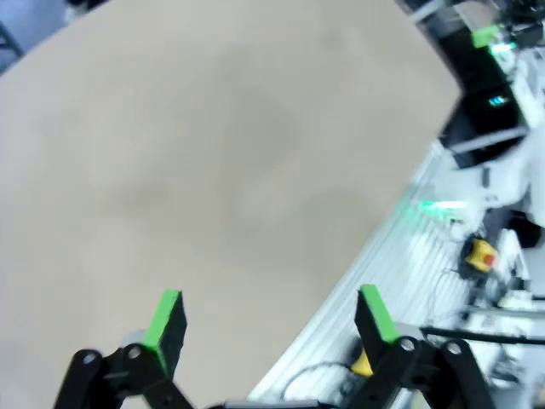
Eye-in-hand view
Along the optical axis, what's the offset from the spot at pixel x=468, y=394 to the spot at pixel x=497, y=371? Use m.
It's 0.721 m deeper.
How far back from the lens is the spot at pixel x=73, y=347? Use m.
0.305 m or so.
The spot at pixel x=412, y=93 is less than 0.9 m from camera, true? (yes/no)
Yes.
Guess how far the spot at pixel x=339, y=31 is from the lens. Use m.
I'd say 0.537 m.
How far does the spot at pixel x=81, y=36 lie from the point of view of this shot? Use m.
Close to 0.347 m.
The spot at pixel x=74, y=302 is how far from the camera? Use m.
Roughly 0.316 m.
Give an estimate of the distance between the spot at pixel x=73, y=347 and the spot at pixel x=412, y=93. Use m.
I get 0.768 m.
